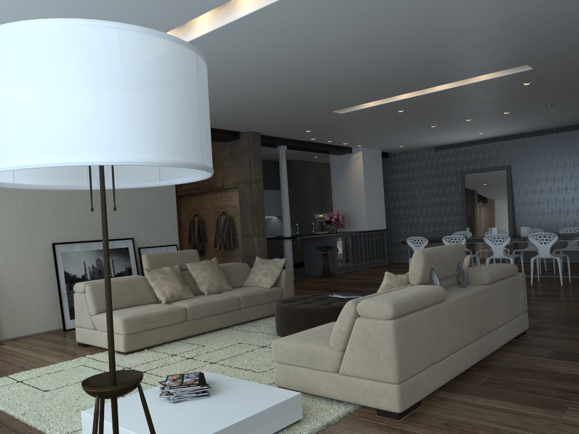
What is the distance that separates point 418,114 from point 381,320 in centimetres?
662

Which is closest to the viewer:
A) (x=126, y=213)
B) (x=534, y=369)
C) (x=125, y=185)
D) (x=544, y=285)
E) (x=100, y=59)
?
(x=100, y=59)

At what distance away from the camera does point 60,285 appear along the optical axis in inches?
255

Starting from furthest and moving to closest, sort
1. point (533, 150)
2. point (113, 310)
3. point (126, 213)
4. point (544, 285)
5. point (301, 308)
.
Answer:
point (533, 150), point (544, 285), point (126, 213), point (113, 310), point (301, 308)

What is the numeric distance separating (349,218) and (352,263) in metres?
1.32

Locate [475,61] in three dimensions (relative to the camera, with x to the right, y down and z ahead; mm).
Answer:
(2219, -1854, 5991)

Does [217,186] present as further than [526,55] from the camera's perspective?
Yes

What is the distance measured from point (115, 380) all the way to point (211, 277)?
4678 millimetres

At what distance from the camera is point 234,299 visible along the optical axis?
234 inches

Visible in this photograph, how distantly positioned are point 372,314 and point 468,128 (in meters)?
8.62

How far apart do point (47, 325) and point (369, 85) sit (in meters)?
5.26

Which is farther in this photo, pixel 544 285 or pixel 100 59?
pixel 544 285

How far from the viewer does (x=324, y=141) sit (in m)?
11.1

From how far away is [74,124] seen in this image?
124cm

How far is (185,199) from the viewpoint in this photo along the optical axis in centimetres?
1093

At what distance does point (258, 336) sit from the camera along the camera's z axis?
532 centimetres

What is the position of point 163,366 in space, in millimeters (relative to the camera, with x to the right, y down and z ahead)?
(-1101, 1302, 4367)

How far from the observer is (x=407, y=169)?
44.5 ft

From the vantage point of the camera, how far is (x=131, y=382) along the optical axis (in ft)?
4.98

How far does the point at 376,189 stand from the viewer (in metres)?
12.8

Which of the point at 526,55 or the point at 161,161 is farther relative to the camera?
the point at 526,55

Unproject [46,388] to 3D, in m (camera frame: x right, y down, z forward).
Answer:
(-1.90, 1.34, 3.92)

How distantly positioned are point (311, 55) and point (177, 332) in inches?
130
